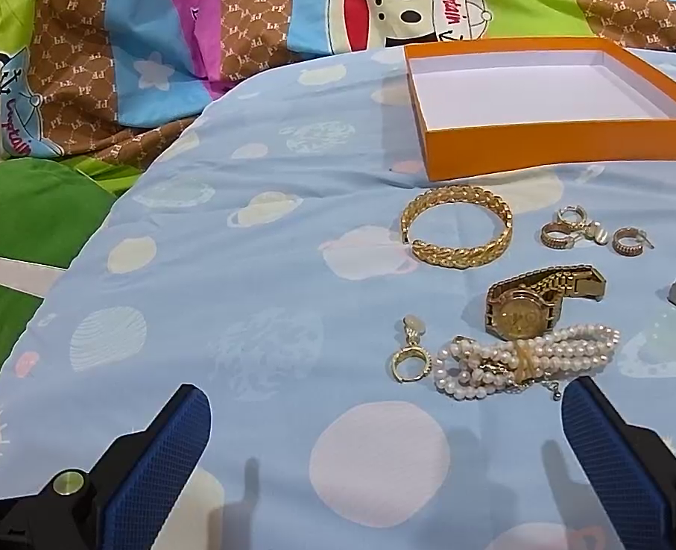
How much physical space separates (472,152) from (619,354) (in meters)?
0.140

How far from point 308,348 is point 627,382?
0.413ft

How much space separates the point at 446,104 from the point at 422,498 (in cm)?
29.7

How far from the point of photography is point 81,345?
0.214 m

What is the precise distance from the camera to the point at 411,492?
134 mm

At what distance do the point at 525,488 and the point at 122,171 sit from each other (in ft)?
1.987

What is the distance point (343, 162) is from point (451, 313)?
15.1 centimetres

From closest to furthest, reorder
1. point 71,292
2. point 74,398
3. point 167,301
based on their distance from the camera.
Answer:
1. point 74,398
2. point 167,301
3. point 71,292

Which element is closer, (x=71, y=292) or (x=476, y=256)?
(x=476, y=256)

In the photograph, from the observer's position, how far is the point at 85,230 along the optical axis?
1.541 feet

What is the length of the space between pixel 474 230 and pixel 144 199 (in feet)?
0.774

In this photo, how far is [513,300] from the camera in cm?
16.3

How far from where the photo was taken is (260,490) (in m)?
0.144

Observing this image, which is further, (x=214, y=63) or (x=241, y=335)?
(x=214, y=63)

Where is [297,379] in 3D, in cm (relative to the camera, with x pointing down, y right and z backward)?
(4.1, -1.6, -17.6)

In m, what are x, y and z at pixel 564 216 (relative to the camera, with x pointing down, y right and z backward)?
(-0.029, 0.115, -0.213)

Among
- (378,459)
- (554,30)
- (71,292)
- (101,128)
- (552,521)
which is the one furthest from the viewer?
(101,128)

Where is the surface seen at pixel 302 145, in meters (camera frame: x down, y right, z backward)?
(-0.095, -0.027, -0.329)

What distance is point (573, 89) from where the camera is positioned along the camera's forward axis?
1.085ft

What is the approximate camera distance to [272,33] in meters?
0.553

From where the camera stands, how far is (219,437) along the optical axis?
163 mm

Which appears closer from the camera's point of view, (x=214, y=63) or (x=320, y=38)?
(x=320, y=38)

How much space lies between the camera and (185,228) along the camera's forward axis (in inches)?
10.87
